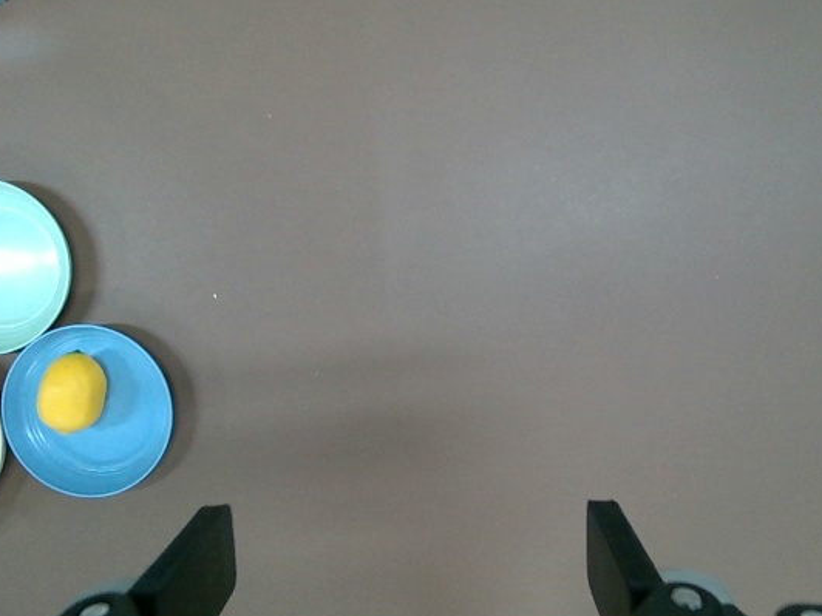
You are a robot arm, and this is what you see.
If you could just squeeze the blue plate at pixel (95, 462) through an opening, would the lemon at pixel (73, 382) make it through that same opening?
Answer:
yes
If the blue plate at pixel (95, 462) were set centered on the lemon at pixel (73, 382), would some of the lemon at pixel (73, 382) still show around it when seen from above?
Answer:
no
